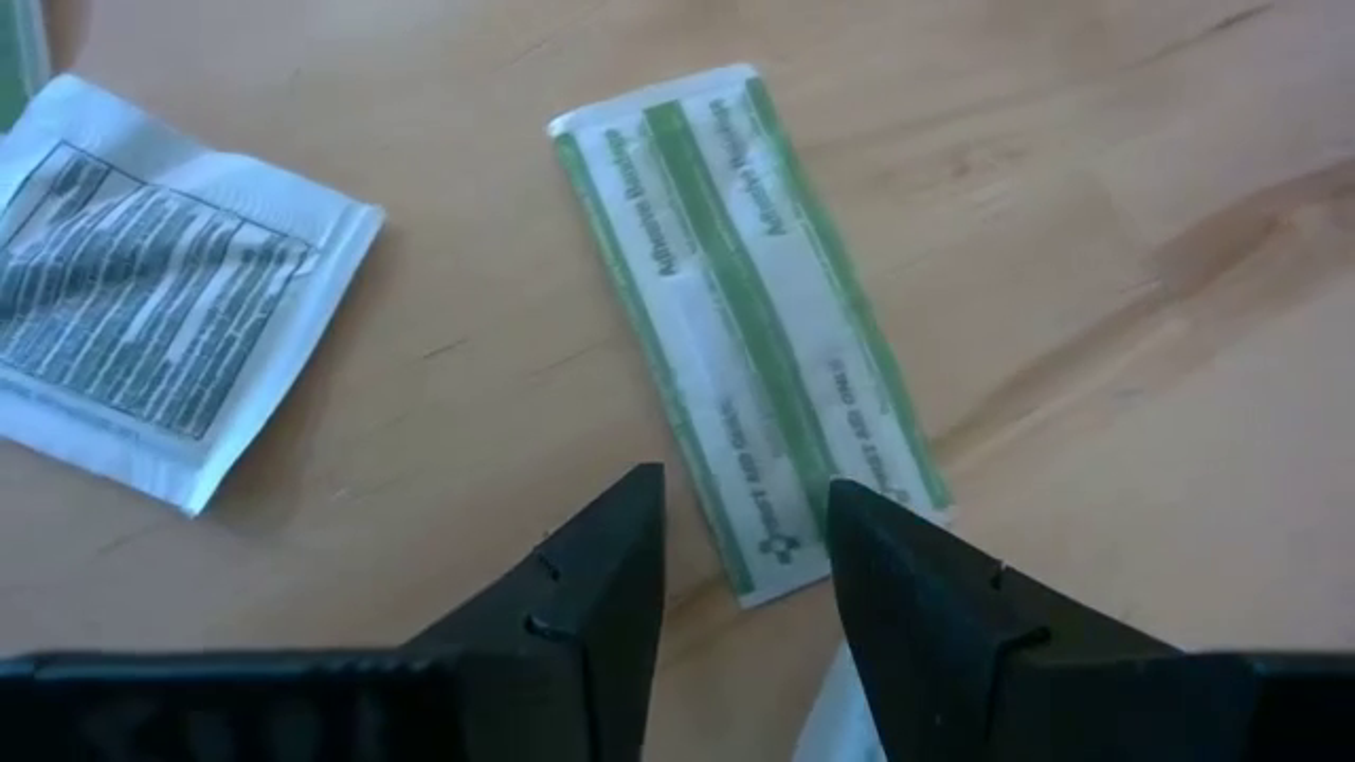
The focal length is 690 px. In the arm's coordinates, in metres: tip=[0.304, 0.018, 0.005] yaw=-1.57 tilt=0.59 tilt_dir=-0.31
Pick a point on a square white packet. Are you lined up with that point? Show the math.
Square white packet: pixel (164, 284)
Going straight down, the gripper lands at: (742, 506)
Gap right in the image: about -0.092 m
Gap up in the image: about 0.033 m
Image right, in the arm's axes = (cos(yaw), sin(yaw)) = (cos(-1.57), sin(-1.57)) = (0.001, -1.000)
Image up, in the arm's axes = (-sin(yaw), cos(yaw)) = (1.000, 0.001)
Move = gap right * image right + gap up * image up = -0.092 * (0.001, -1.000) + 0.033 * (1.000, 0.001) = (0.033, 0.092) m
New position = tip + move = (0.304, 0.018) + (0.033, 0.092) = (0.337, 0.110) m
Distance to move = sqrt(0.033^2 + 0.092^2) = 0.098 m
Lined up (within 0.02 m)? 0.098 >= 0.02, so no
